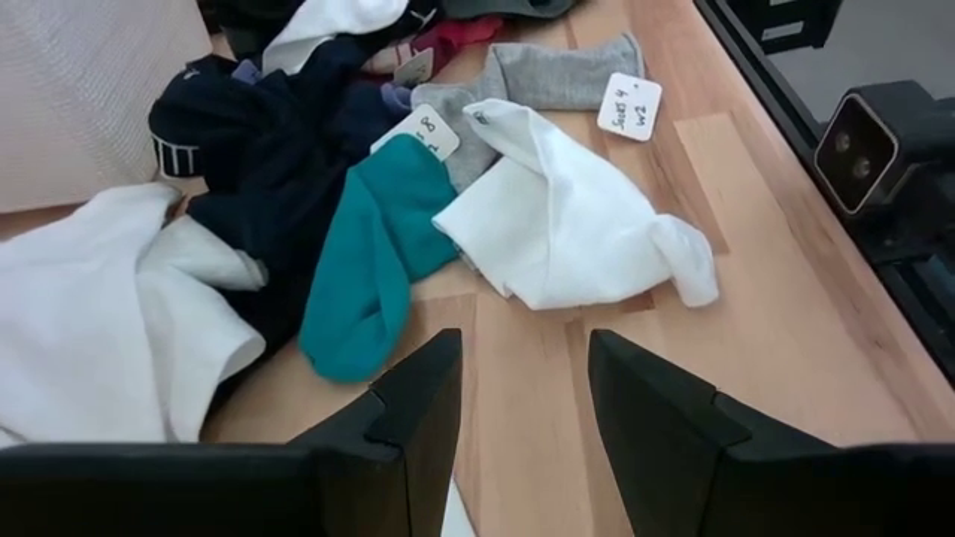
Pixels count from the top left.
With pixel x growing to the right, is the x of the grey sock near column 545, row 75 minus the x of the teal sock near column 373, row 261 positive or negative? positive
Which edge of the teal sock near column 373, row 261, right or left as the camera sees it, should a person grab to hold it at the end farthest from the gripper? left
